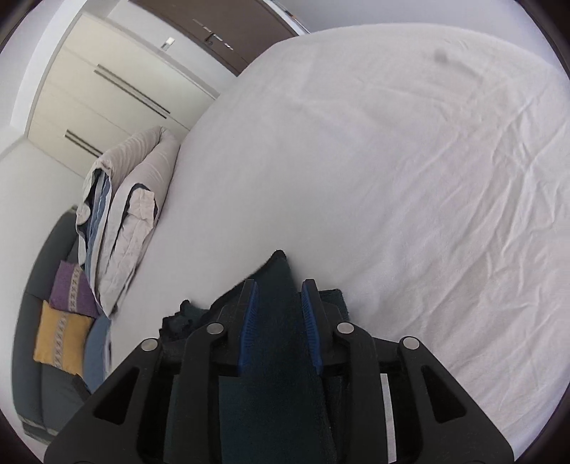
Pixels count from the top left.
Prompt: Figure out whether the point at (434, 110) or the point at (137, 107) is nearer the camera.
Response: The point at (434, 110)

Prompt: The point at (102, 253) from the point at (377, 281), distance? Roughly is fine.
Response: 90 centimeters

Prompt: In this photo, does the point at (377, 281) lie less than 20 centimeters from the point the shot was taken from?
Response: Yes

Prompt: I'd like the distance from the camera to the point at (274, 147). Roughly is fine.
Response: 32 centimeters

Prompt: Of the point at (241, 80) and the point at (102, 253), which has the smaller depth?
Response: The point at (102, 253)

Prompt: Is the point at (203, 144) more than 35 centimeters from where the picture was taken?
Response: Yes

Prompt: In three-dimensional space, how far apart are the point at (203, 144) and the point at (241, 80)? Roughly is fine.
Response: 44 centimeters

